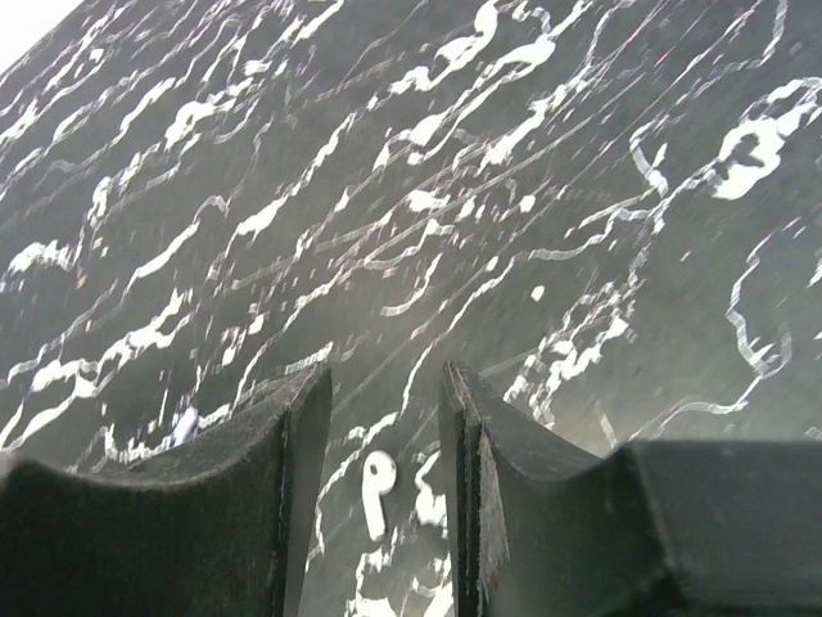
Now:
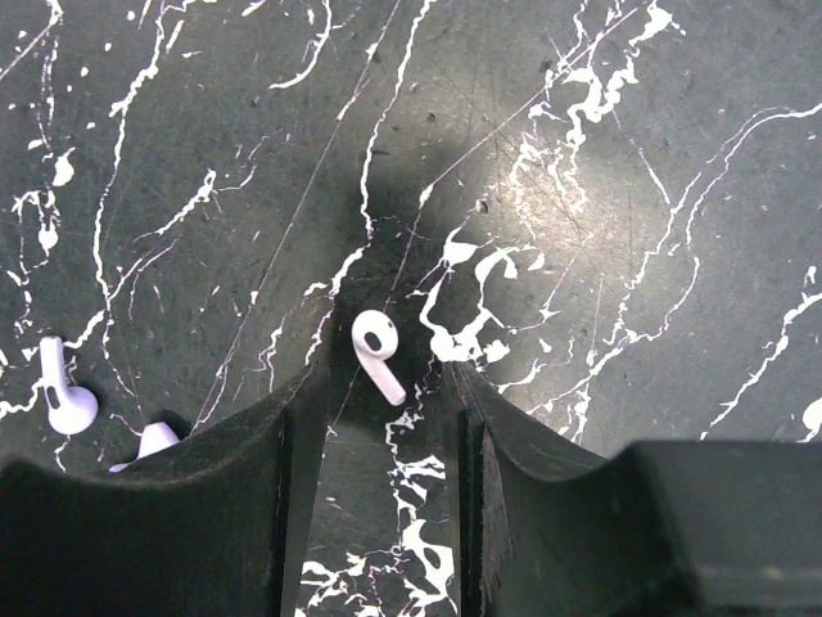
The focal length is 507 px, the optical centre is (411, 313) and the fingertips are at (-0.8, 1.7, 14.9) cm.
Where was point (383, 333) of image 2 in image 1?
[384, 469]
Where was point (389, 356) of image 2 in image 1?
[384, 493]
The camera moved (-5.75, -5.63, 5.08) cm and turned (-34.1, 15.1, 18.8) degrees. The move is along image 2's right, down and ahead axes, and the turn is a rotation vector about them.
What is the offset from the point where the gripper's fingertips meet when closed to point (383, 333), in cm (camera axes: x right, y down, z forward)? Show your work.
Match in image 1: (384, 469)
Lens distortion: small
Without the rotation = (384, 469) rotated by (34.1, -15.1, -18.8) degrees = (247, 186)
Parallax in y = 186 − 333 = -147 px
Pixels from centre = 186 − 313 = -127 px
Depth = (focal length × move down − pixels from centre × move ahead) ÷ parallax = (507 × (-5.63) − (-127) × 5.08) ÷ (-147) = (-2854.41 − (-645.16)) ÷ (-147) = -2209.25 ÷ (-147) = 15.0 cm
Right of the camera = (x − centre x) × depth ÷ focal length = (383 − 411) × 15.0 ÷ 507 = -0.8 cm
Down from the camera = (y − centre y) × depth ÷ focal length = (333 − 313) × 15.0 ÷ 507 = 0.6 cm
Offset = (right, down, depth) − fingertips = (-0.8, 0.6, 15.0) − (-0.8, 1.7, 14.9) = (0.0, -1.1, 0.1) cm
Between the fingers? maybe
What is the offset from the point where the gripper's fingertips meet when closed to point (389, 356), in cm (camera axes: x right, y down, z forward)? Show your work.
Match in image 1: (384, 493)
Lens distortion: small
Without the rotation = (384, 493) rotated by (34.1, -15.1, -18.8) degrees = (257, 208)
Parallax in y = 208 − 356 = -148 px
Pixels from centre = 208 − 313 = -105 px
Depth = (focal length × move down − pixels from centre × move ahead) ÷ parallax = (507 × (-5.63) − (-105) × 5.08) ÷ (-148) = (-2854.41 − (-533.4)) ÷ (-148) = -2321.01 ÷ (-148) = 15.7 cm
Right of the camera = (x − centre x) × depth ÷ focal length = (389 − 411) × 15.7 ÷ 507 = -0.7 cm
Down from the camera = (y − centre y) × depth ÷ focal length = (356 − 313) × 15.7 ÷ 507 = 1.3 cm
Offset = (right, down, depth) − fingertips = (-0.7, 1.3, 15.7) − (-0.8, 1.7, 14.9) = (0.1, -0.4, 0.8) cm
Between the fingers? maybe
